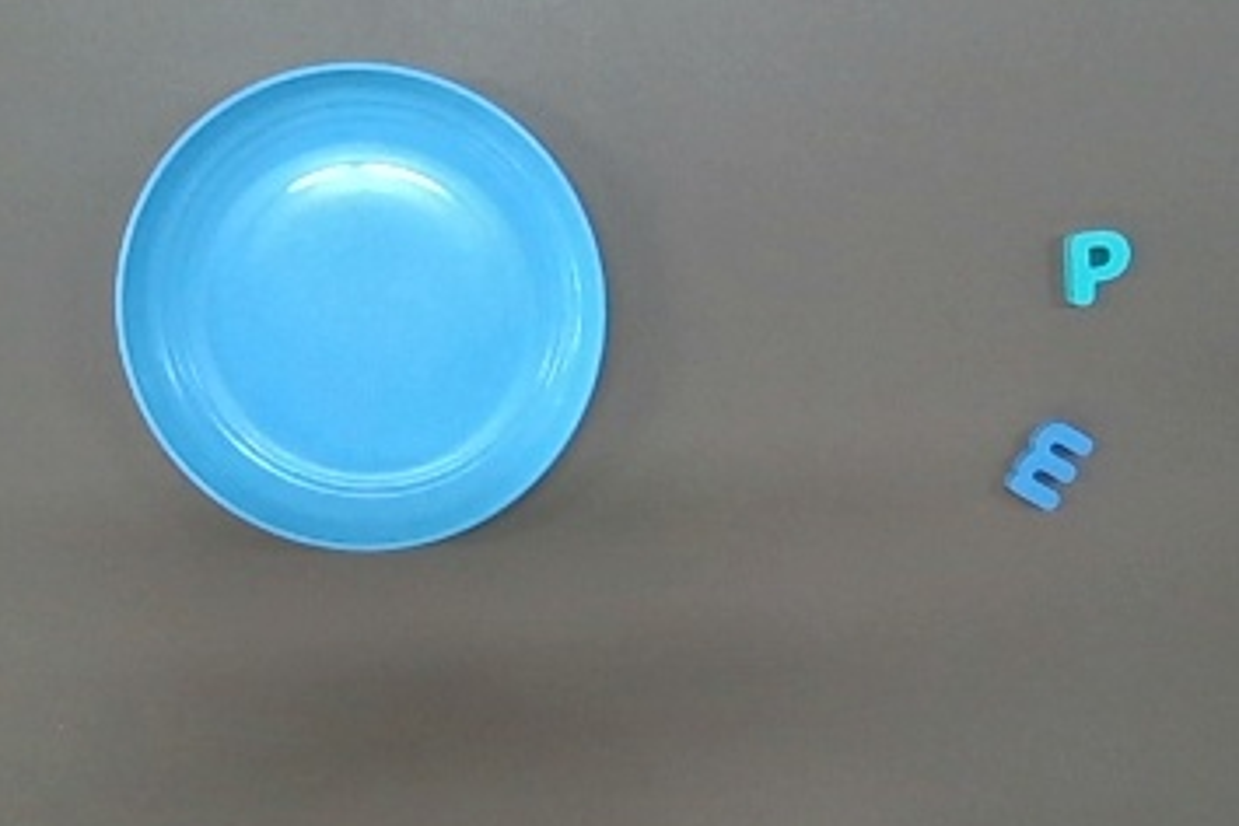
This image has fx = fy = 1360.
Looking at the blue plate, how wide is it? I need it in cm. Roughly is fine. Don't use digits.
Twenty centimetres.
